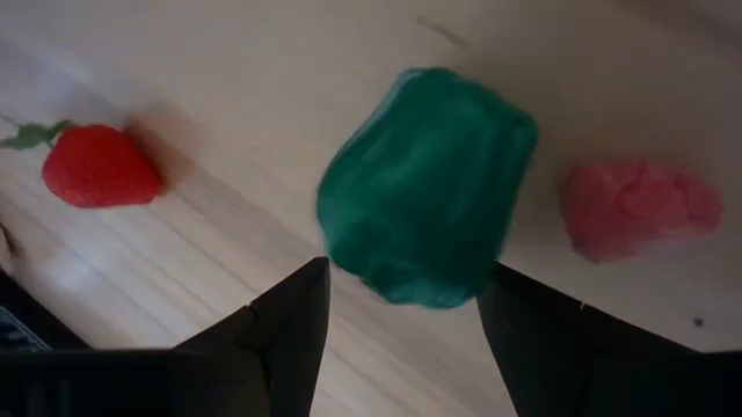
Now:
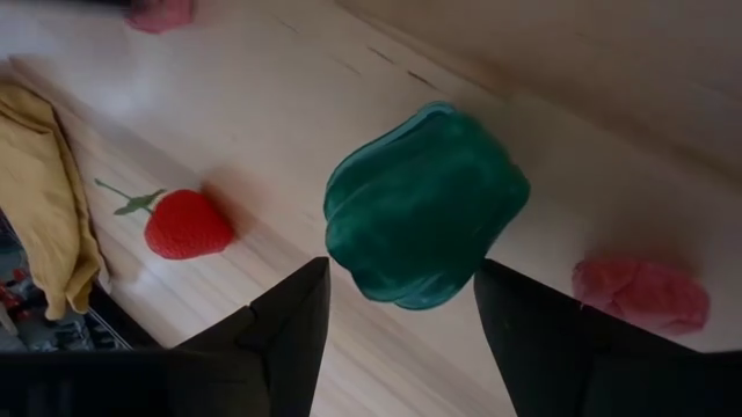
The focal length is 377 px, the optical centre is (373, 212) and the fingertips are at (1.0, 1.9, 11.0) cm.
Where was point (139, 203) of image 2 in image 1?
[35, 134]
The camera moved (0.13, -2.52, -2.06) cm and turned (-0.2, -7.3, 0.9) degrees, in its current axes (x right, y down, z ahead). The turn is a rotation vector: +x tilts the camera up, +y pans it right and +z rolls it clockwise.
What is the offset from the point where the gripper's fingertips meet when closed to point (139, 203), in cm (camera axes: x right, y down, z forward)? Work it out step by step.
Match in image 1: (35, 134)
Lens distortion: small
With the camera's turn undone = (35, 134) rotated by (0.2, 7.3, -0.9) degrees = (112, 145)
Disparity in y = 145 - 203 = -58 px
Pixels from centre = 145 - 212 = -67 px
Depth = (focal length * move down - pixels from centre * move ahead) / disparity = (377 * (-2.52) - (-67) * (-2.06)) / (-58) = (-950.04 - 138.02) / (-58) = -1088.06 / (-58) = 18.8 cm
Right of the camera = (x - centre x) * depth / focal length = (139 - 373) * 18.8 / 377 = -11.7 cm
Down from the camera = (y - centre y) * depth / focal length = (203 - 212) * 18.8 / 377 = -0.4 cm
From the fingertips = (right, down, depth) - fingertips = (-11.7, -0.4, 18.8) - (1.0, 1.9, 11.0) = (-12.7, -2.3, 7.8) cm
Is that point where the fingertips would close? no
